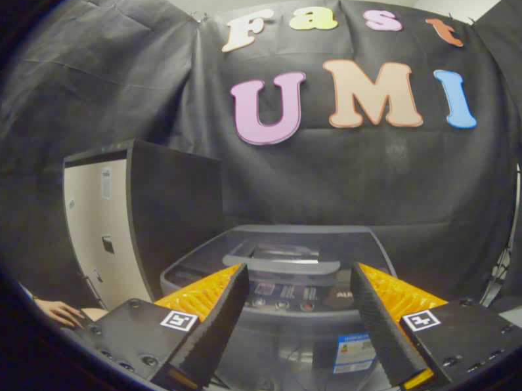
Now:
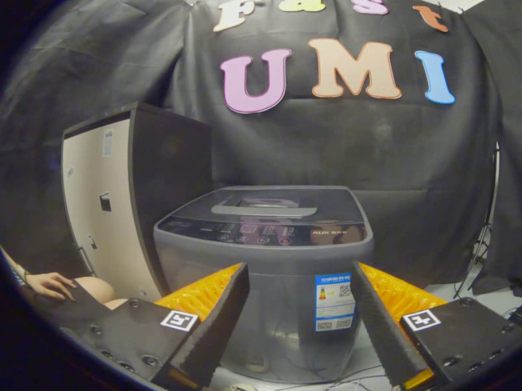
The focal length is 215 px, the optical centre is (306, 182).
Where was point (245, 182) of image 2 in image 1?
[259, 217]
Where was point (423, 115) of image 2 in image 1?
[445, 141]
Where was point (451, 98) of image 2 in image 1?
[472, 121]
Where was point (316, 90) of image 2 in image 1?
[333, 119]
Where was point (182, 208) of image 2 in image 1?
[191, 255]
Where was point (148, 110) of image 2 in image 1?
[146, 149]
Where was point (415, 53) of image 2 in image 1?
[434, 73]
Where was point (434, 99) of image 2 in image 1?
[456, 124]
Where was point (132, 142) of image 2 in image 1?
[130, 184]
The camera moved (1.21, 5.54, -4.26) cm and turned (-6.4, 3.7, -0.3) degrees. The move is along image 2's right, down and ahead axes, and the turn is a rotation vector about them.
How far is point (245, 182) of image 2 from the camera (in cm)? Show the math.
Same point in image 1: (259, 217)
Lens distortion: too large to triangulate
Depth ≈ 77.0 cm
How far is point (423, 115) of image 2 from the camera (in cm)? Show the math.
Same point in image 1: (445, 141)
Lens distortion: too large to triangulate
Depth ≈ 68.0 cm
